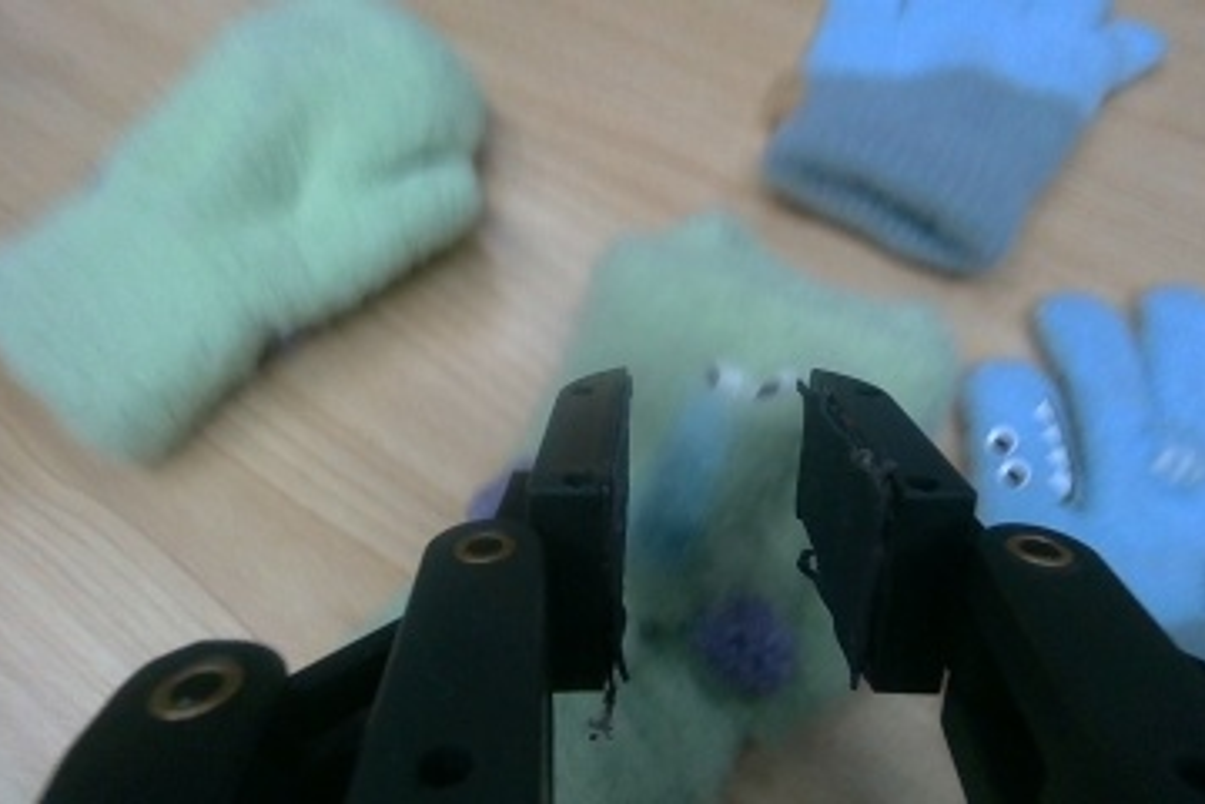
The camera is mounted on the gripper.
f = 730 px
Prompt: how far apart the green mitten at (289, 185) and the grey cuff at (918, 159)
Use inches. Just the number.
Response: 5.4

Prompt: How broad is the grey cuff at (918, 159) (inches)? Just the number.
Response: 2.3

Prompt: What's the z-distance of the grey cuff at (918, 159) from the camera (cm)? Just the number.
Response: 16.3

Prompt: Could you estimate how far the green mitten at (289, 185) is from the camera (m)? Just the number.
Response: 0.151

